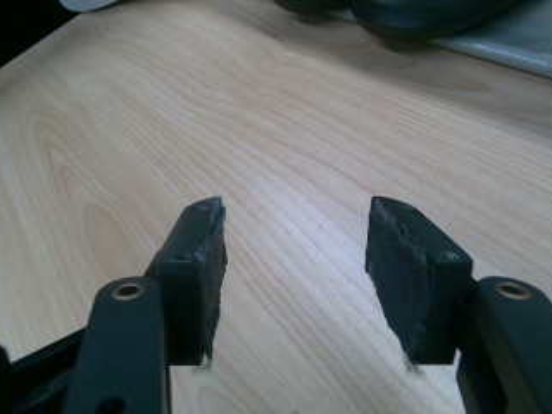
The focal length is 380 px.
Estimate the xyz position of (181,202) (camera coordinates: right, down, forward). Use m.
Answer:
(-0.060, -0.003, 0.236)

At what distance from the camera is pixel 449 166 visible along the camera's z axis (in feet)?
0.65

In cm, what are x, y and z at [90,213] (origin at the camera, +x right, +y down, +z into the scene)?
(-12.8, 0.4, 25.6)

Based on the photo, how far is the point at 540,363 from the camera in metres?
0.05

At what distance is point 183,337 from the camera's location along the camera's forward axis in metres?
0.07

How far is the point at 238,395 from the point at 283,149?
14.2 centimetres

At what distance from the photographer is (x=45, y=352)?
0.06 metres

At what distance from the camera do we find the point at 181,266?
0.07 m

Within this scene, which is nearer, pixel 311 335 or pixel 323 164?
pixel 311 335

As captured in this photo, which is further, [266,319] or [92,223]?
[92,223]

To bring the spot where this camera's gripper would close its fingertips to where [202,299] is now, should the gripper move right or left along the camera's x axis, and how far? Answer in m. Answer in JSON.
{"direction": "left", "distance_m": 0.020}

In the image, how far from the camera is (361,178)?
0.21m

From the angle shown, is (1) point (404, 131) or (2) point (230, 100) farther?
(2) point (230, 100)

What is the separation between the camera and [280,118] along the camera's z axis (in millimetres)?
254

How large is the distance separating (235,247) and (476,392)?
0.500ft

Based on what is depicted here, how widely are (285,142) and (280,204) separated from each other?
0.05 metres

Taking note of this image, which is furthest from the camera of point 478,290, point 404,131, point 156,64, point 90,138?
point 156,64

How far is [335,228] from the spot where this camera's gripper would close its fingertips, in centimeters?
8.7

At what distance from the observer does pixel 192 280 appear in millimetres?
71

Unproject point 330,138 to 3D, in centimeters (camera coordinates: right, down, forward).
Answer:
(3.3, -4.2, 23.1)

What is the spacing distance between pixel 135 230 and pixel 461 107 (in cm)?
20.8

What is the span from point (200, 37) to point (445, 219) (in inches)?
10.96

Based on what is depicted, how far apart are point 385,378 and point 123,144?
24.3cm

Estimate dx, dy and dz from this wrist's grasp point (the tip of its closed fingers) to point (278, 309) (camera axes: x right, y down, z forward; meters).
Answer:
(-0.005, 0.043, 0.067)

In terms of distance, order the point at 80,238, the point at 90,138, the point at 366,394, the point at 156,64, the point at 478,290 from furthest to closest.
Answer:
the point at 156,64 > the point at 90,138 > the point at 80,238 > the point at 366,394 > the point at 478,290

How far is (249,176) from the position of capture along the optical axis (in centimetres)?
23.3

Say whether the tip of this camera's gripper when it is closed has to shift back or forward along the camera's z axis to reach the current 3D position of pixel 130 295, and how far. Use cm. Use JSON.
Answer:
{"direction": "back", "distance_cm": 4.5}
